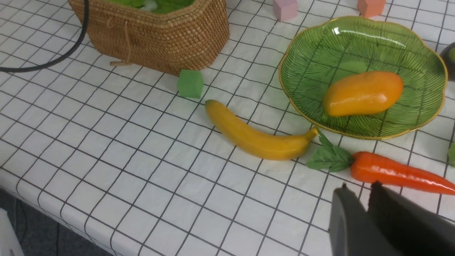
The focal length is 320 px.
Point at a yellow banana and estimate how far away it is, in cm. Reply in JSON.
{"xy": [271, 147], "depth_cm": 46.6}
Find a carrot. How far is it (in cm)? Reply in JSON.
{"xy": [373, 168], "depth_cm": 42.6}
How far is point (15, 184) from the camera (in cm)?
51.5
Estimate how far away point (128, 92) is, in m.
0.590
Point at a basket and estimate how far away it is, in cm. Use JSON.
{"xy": [172, 42], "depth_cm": 52.0}
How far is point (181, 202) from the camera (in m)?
0.467
